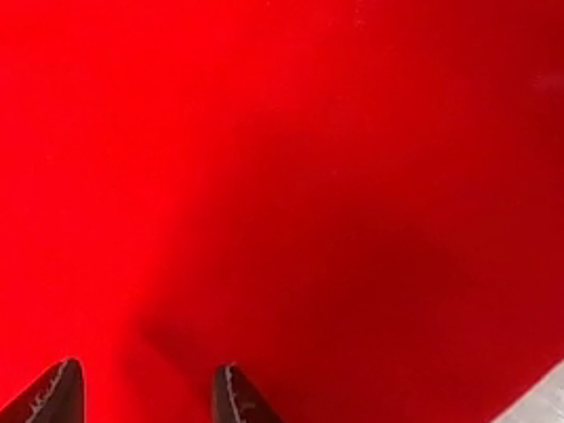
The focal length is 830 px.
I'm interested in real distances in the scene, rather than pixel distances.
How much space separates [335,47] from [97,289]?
74 mm

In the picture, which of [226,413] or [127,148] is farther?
[127,148]

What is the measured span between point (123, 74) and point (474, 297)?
0.079 metres

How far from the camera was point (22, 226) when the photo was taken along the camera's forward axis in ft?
0.602

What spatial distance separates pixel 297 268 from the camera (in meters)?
0.158

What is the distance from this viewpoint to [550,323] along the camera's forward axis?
5.78 inches

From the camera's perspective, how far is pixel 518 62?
13.6cm

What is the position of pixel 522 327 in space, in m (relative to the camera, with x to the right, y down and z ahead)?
(0.042, 0.020, 0.148)

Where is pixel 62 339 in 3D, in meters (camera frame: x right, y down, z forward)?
(-0.051, 0.030, 0.186)

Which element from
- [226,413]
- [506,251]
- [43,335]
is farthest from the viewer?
[43,335]

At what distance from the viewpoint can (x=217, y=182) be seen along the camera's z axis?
0.523 feet

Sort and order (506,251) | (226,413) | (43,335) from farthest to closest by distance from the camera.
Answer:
(43,335), (506,251), (226,413)

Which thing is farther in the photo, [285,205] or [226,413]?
[285,205]

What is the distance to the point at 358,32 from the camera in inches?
5.63

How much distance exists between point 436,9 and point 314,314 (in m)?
0.059

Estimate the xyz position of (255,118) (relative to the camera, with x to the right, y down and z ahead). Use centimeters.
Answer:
(-0.5, -1.7, 15.3)

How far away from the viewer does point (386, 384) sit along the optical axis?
0.158 m

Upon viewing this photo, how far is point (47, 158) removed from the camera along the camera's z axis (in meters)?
0.176

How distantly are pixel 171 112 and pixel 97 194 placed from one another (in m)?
0.026

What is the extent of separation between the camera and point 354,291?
0.155 m

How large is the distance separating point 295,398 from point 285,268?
0.028 m

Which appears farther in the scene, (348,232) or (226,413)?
(348,232)
